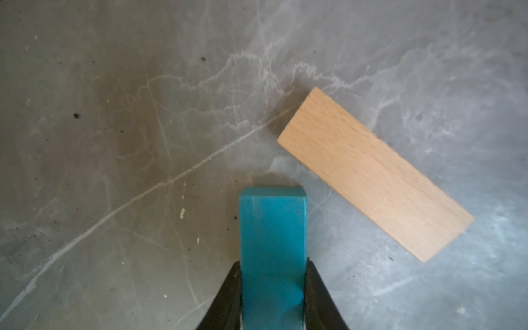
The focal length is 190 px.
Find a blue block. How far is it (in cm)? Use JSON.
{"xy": [272, 216], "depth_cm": 7.9}
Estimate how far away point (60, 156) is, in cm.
11.7
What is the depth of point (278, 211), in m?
0.079
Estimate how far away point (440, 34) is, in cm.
7.3
